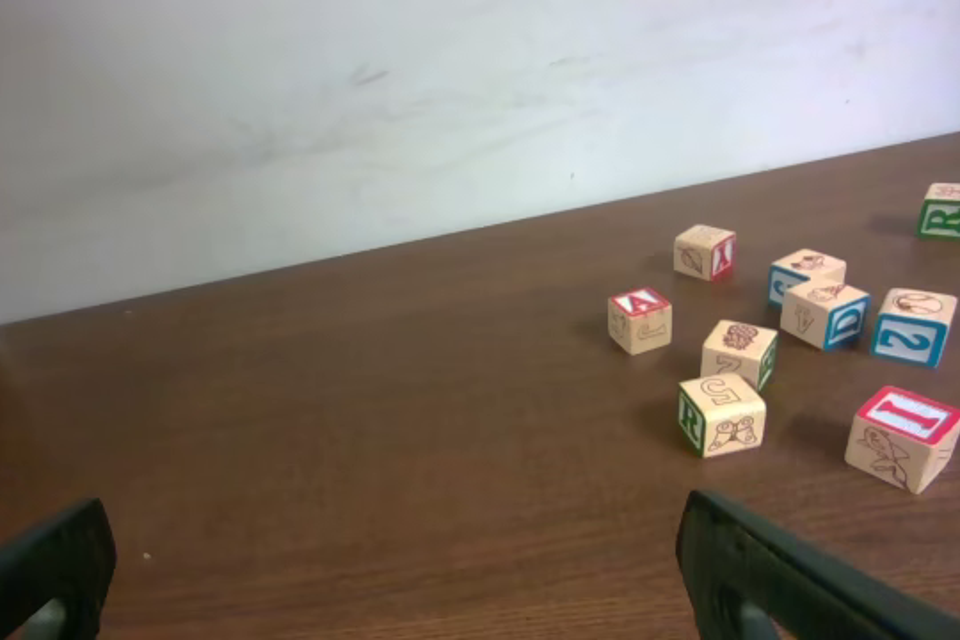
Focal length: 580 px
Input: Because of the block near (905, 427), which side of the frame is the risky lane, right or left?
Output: Right
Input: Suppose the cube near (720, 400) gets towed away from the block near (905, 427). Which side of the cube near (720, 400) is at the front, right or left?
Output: Left
